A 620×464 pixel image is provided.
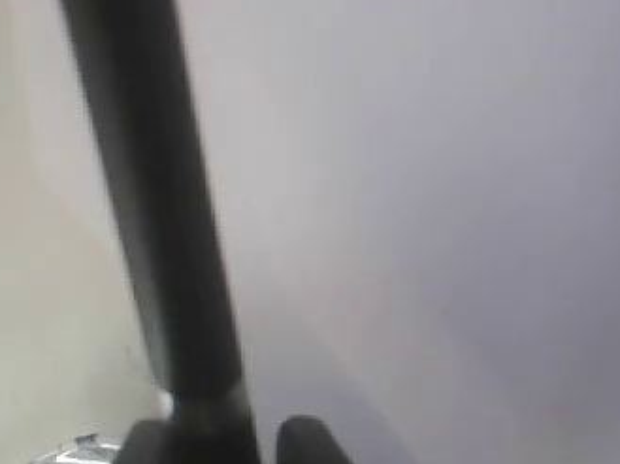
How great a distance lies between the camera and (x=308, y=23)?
5.49 inches

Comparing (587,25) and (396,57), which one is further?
(396,57)

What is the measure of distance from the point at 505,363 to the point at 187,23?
0.085m

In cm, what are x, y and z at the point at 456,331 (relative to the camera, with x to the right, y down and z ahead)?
(2.1, 1.4, 13.4)

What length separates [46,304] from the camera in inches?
12.51

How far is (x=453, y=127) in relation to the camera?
0.121 meters

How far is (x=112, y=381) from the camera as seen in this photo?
281 mm

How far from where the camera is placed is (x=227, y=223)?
0.182 metres

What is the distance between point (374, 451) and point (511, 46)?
0.263 ft

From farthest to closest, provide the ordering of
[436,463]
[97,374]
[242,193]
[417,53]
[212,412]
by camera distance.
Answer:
[97,374] → [242,193] → [436,463] → [417,53] → [212,412]

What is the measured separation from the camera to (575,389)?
0.389 feet

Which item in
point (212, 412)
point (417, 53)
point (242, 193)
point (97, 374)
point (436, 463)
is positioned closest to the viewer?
point (212, 412)

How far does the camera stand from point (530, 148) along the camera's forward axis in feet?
0.368

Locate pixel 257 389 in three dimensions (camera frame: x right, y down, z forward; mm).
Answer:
(-11, 33, 194)

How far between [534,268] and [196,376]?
0.045m

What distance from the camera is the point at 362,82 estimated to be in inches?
5.26

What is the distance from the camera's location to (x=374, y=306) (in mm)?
149

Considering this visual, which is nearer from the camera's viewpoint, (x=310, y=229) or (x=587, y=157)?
(x=587, y=157)

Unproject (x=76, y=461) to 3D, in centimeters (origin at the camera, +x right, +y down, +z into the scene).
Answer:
(-7.1, 7.0, 27.8)

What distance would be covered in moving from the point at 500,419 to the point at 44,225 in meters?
0.194

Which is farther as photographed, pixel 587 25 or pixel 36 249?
pixel 36 249

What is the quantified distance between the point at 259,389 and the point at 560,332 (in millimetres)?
89

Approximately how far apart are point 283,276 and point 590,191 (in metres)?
0.073
